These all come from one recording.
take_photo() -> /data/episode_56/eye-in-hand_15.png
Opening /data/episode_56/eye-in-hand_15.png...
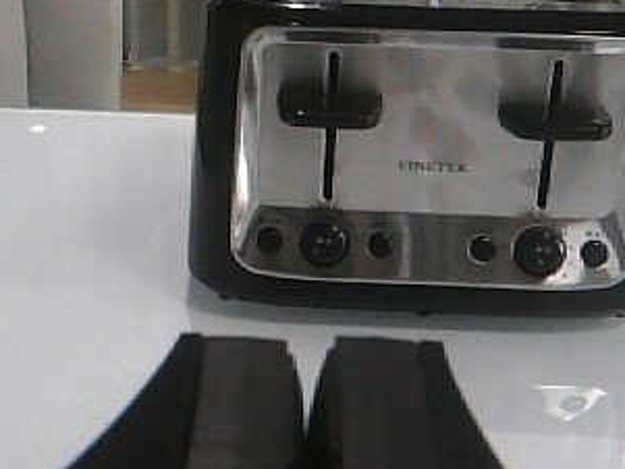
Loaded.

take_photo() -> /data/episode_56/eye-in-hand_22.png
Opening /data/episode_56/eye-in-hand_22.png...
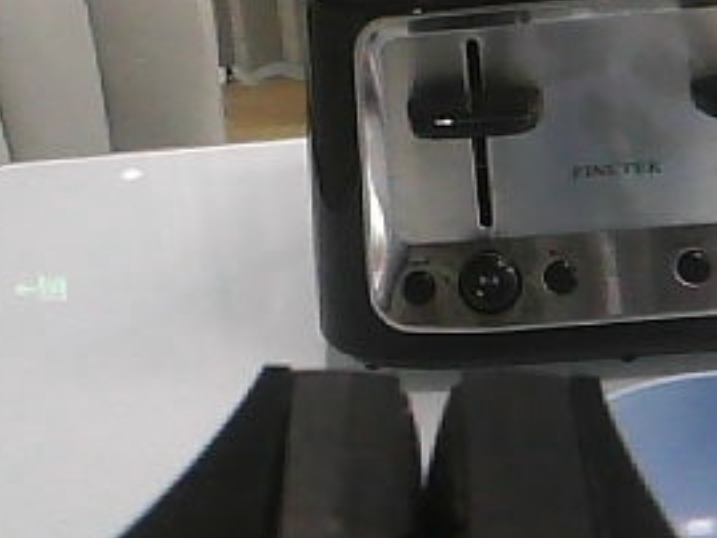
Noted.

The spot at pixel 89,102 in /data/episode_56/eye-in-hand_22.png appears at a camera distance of 68in.
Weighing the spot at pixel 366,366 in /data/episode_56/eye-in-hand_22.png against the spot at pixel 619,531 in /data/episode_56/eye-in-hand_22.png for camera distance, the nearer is the spot at pixel 619,531 in /data/episode_56/eye-in-hand_22.png.
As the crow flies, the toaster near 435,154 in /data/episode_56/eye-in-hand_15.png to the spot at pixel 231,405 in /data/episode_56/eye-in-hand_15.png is 17in.
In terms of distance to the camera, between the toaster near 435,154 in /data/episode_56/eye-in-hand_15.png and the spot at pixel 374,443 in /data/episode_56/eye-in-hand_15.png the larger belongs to the toaster near 435,154 in /data/episode_56/eye-in-hand_15.png.
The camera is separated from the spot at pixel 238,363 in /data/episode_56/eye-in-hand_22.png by 24in.
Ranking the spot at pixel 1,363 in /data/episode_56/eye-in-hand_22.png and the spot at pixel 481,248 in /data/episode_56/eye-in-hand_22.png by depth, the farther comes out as the spot at pixel 1,363 in /data/episode_56/eye-in-hand_22.png.
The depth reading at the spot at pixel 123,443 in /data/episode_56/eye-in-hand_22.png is 22in.
